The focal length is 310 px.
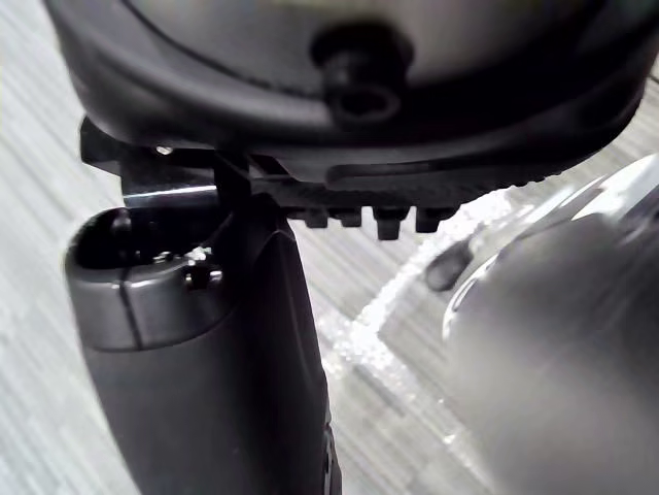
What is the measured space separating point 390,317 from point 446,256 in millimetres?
156

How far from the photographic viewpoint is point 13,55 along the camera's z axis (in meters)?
0.763

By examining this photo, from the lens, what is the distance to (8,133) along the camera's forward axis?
0.778m

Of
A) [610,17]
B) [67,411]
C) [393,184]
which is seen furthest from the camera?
[67,411]

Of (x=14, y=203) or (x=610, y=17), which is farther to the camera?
(x=14, y=203)

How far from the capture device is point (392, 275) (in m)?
0.600

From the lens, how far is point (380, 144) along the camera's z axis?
5.4cm

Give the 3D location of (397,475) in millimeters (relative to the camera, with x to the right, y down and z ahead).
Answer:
(124, 447, 626)

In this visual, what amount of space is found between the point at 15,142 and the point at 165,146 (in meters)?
1.095

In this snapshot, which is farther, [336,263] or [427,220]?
[336,263]

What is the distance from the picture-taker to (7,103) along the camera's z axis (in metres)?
0.774

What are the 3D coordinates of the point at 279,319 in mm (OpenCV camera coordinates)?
(-11, 14, 63)

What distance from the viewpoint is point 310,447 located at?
0.073m

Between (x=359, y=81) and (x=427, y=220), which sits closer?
(x=359, y=81)

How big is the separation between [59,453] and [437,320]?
107.8cm

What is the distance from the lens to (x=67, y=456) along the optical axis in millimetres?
839

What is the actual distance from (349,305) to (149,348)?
0.584 m

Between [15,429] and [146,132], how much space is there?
51.83 inches

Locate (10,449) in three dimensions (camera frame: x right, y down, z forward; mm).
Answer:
(-962, 580, 884)

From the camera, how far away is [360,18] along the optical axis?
0.136 ft

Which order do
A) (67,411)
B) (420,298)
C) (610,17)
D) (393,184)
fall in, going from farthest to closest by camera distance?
1. (67,411)
2. (420,298)
3. (393,184)
4. (610,17)

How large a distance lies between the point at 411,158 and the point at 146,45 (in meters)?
0.044

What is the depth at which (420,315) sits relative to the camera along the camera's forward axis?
0.595m
